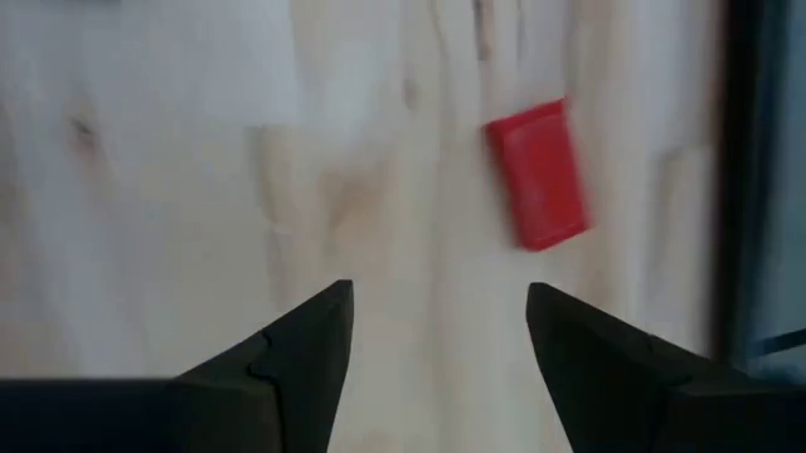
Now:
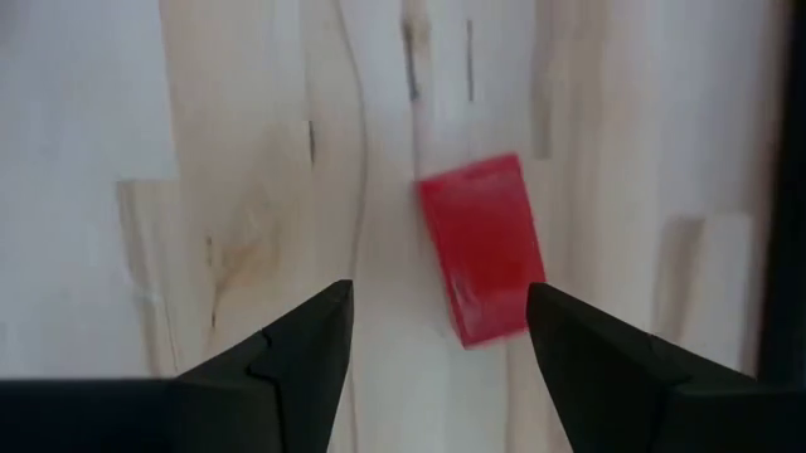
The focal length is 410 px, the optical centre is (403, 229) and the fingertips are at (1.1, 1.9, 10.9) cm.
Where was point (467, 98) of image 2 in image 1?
[517, 57]
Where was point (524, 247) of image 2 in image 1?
[570, 171]
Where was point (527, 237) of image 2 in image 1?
[570, 167]
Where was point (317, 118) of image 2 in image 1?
[411, 76]
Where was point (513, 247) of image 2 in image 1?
[562, 171]
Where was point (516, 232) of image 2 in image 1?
[562, 163]
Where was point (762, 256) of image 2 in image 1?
[714, 178]
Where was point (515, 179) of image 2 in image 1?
[559, 122]
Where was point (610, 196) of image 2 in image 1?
[617, 135]
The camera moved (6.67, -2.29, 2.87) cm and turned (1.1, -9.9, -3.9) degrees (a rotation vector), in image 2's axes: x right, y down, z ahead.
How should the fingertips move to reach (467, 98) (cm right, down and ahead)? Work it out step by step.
Match in image 1: (517, 57)
Lens distortion: small
Without the rotation = (517, 57) rotated by (-1.1, 9.9, 3.9) degrees = (609, 66)
Shift in x = 609 - 467 = 142 px
Pixels from centre = 609 - 403 = 206 px
Depth = (focal length × move right - pixels from centre × move ahead) / shift = (410 × 6.67 - 206 × 2.87) / 142 = (2734.7 - 591.22) / 142 = 2143.48 / 142 = 15.1 cm
Right of the camera = (x - centre x) × depth / focal length = (467 - 403) × 15.1 / 410 = 2.4 cm
Down from the camera = (y - centre y) × depth / focal length = (98 - 229) × 15.1 / 410 = -4.8 cm
Offset = (right, down, depth) - fingertips = (2.4, -4.8, 15.1) - (1.1, 1.9, 10.9) = (1.3, -6.7, 4.2) cm
Is that point where the fingertips would close? no
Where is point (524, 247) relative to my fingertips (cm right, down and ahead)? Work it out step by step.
Match in image 1: (570, 171)
Lens distortion: small
Without the rotation = (570, 171) rotated by (-1.1, 9.9, 3.9) degrees = (663, 189)
Shift in x = 663 - 524 = 139 px
Pixels from centre = 663 - 403 = 260 px
Depth = (focal length × move right - pixels from centre × move ahead) / shift = (410 × 6.67 - 260 × 2.87) / 139 = (2734.7 - 746.2) / 139 = 1988.5 / 139 = 14.3 cm
Right of the camera = (x - centre x) × depth / focal length = (524 - 403) × 14.3 / 410 = 4.2 cm
Down from the camera = (y - centre y) × depth / focal length = (247 - 229) × 14.3 / 410 = 0.6 cm
Offset = (right, down, depth) - fingertips = (4.2, 0.6, 14.3) - (1.1, 1.9, 10.9) = (3.1, -1.3, 3.4) cm
Is that point where the fingertips would close? no
